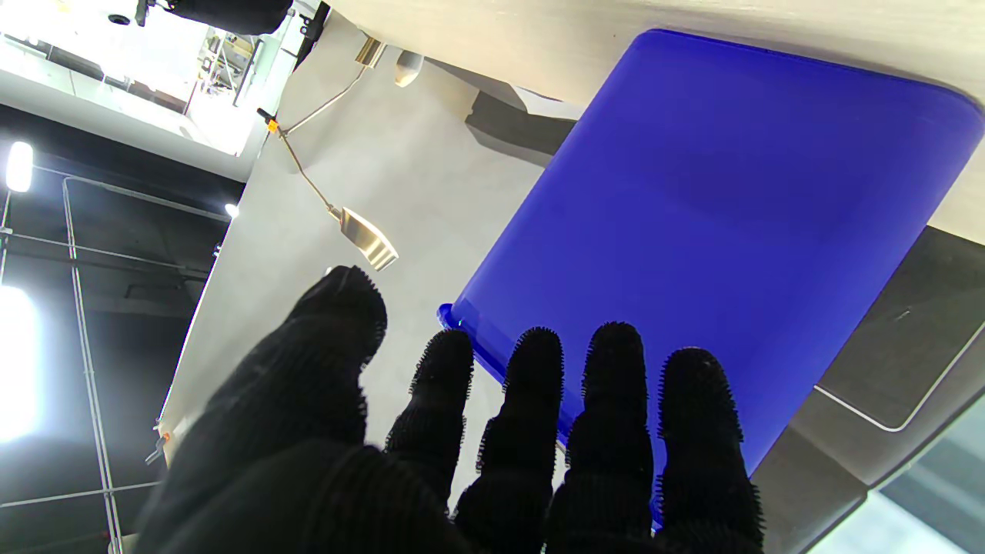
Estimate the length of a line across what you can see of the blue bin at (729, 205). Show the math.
Actual span ≈ 19.6 cm
Edge pixels: (572, 132), (851, 331)
Span in the image = √((851 − 572)² + (331 − 132)²) = 343 px
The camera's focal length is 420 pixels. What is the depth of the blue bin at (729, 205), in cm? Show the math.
Distance = focal length × actual span ÷ span in the image = 420 × 19.6 ÷ 343 = 24.0 cm
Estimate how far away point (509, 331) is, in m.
0.29
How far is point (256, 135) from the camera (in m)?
5.49
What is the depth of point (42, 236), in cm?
351.5
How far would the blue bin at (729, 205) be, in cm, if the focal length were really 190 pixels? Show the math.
Distance = focal length × actual span ÷ span in the image = 190 × 19.6 ÷ 343 = 10.9 cm
